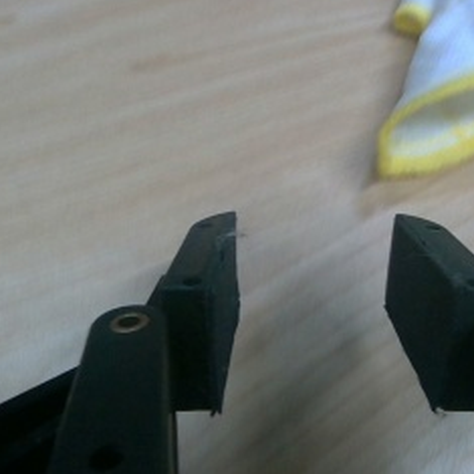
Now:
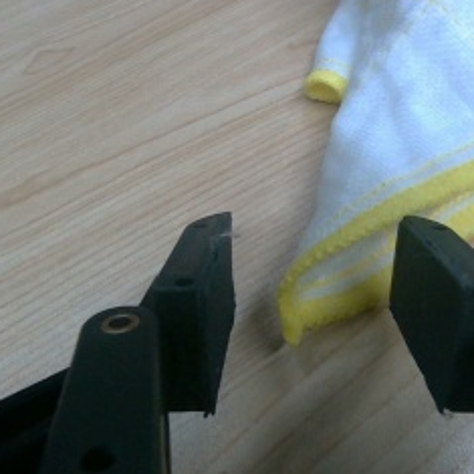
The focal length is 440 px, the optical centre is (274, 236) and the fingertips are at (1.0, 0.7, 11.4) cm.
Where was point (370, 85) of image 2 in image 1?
[456, 8]
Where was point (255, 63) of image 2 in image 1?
out of view
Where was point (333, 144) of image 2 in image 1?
[421, 49]
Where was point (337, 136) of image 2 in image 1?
[426, 43]
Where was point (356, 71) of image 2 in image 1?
[443, 0]
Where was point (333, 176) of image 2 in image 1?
[421, 67]
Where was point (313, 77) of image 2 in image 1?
[401, 10]
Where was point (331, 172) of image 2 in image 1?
[419, 66]
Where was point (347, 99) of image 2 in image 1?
[435, 20]
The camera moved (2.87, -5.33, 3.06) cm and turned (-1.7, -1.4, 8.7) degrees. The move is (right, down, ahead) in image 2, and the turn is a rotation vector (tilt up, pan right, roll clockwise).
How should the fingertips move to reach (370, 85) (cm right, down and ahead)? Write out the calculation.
Same point in image 1: (456, 8)
Lens distortion: small
With the camera's turn undone = (456, 8) rotated by (1.7, 1.4, -8.7) degrees = (433, -38)
Shift in y = -38 - 85 = -123 px
Pixels from centre = -38 - 236 = -274 px
Depth = (focal length × move down - pixels from centre × move ahead) / shift = (440 × (-5.33) - (-274) × 3.06) / (-123) = (-2345.2 - (-838.44)) / (-123) = -1506.76 / (-123) = 12.3 cm
Right of the camera = (x - centre x) × depth / focal length = (370 - 274) × 12.3 / 440 = 2.7 cm
Down from the camera = (y - centre y) × depth / focal length = (85 - 236) × 12.3 / 440 = -4.2 cm
Offset = (right, down, depth) - fingertips = (2.7, -4.2, 12.3) - (1.0, 0.7, 11.4) = (1.7, -4.9, 0.9) cm
If I closed now, would that point be between the fingertips? no
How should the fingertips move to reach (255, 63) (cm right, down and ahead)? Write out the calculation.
Same point in image 1: out of view, so can't triangulate
Depth by eye ≈ 16.4 cm
Right of the camera = (x - centre x) × depth / focal length = (255 - 274) × 16.4 / 440 = -0.7 cm
Down from the camera = (y - centre y) × depth / focal length = (63 - 236) × 16.4 / 440 = -6.4 cm
Offset = (right, down, depth) - fingertips = (-0.7, -6.4, 16.4) - (1.0, 0.7, 11.4) = (-1.7, -7.1, 5.0) cm
If I closed now, would that point be between the fingertips? no
